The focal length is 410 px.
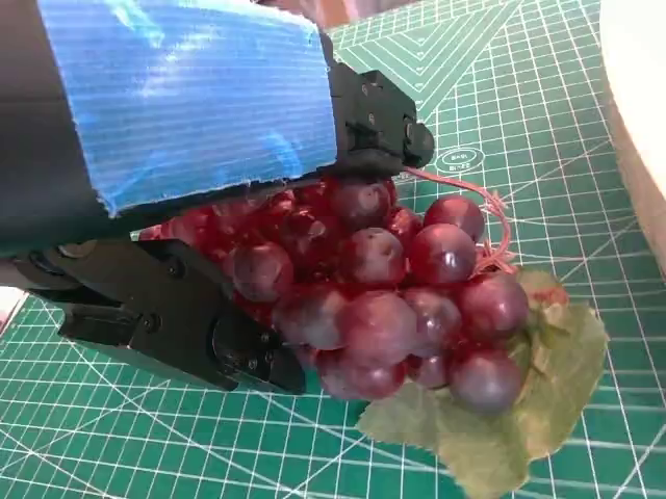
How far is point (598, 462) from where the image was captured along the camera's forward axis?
3.87 inches

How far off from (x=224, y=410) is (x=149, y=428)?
31 millimetres

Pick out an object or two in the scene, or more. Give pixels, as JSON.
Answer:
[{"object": "grapes", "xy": [395, 301]}]

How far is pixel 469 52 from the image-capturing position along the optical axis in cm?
24.0

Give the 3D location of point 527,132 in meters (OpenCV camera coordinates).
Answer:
(0.087, -0.053, 0.181)

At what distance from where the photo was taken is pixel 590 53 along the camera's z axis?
20.1 centimetres

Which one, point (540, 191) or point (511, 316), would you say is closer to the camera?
point (511, 316)

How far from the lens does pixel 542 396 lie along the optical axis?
101 millimetres

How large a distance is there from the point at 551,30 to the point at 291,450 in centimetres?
25.0

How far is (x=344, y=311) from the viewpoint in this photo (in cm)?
9.3

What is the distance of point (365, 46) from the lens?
0.962 feet

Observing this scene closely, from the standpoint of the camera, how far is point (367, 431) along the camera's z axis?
11.7cm

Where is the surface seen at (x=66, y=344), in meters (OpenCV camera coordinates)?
(-0.127, 0.044, 0.194)

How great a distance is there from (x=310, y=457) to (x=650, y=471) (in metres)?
0.086

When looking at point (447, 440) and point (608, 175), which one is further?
point (608, 175)

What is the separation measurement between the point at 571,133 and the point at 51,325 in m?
0.263

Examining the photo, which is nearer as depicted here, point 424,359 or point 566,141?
point 424,359

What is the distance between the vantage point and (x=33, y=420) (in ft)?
0.555
